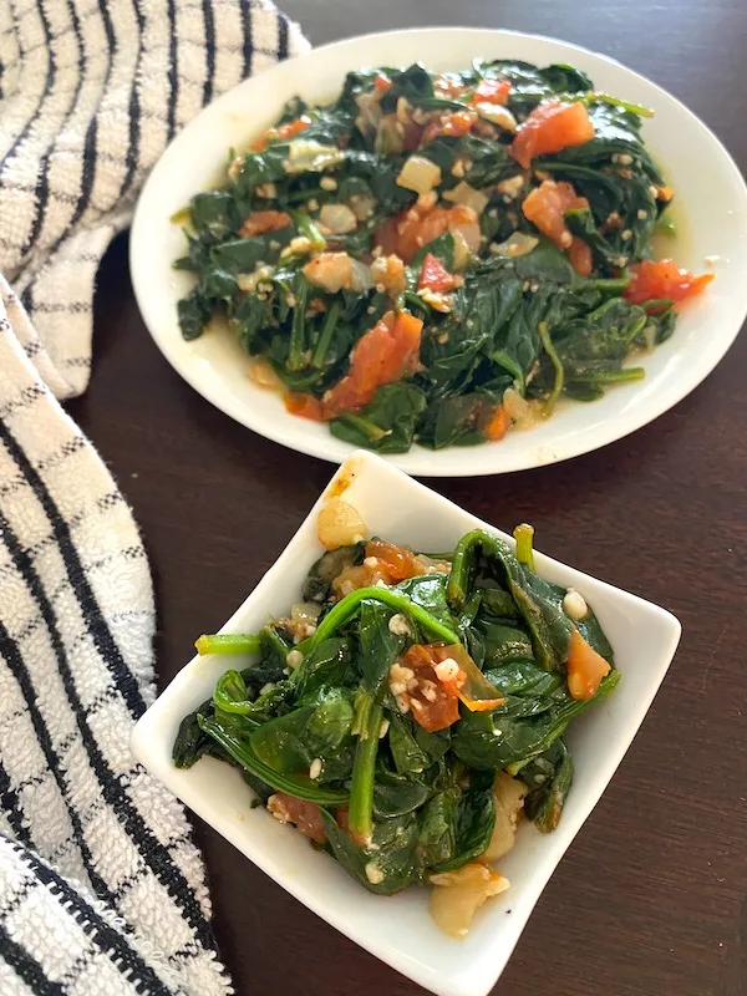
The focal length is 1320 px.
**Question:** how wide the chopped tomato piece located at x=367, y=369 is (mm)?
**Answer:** 16mm.

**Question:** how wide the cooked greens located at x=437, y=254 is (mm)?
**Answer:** 145mm.

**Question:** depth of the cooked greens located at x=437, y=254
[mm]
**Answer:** 492mm.

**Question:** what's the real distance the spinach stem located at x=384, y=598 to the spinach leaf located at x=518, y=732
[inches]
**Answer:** 1.9in.

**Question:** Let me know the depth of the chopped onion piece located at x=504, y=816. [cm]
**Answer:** 34.9cm.

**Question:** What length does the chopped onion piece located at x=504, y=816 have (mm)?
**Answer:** 23mm.

